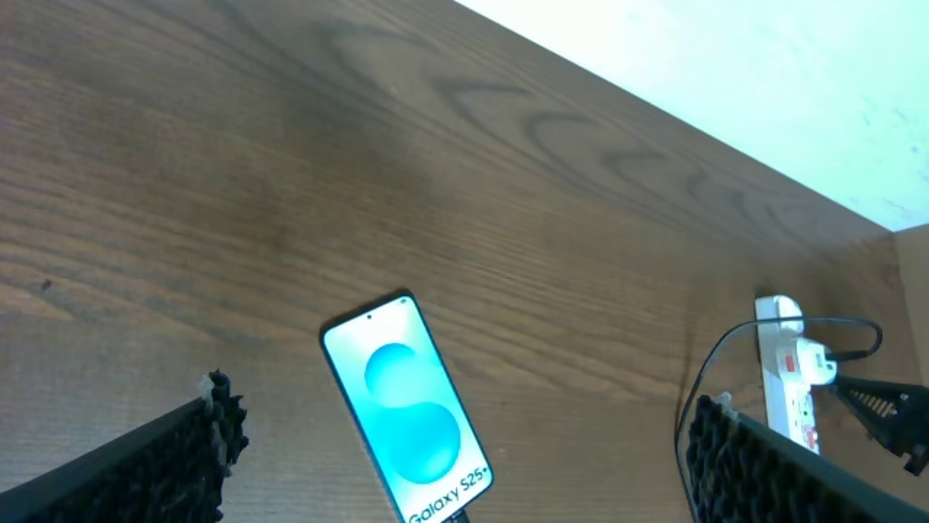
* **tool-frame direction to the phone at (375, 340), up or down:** Down
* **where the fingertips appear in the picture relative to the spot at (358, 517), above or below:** Above
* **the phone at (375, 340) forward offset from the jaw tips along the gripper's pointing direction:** 8.0 inches
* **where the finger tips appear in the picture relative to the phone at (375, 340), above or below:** Below
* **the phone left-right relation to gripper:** Left
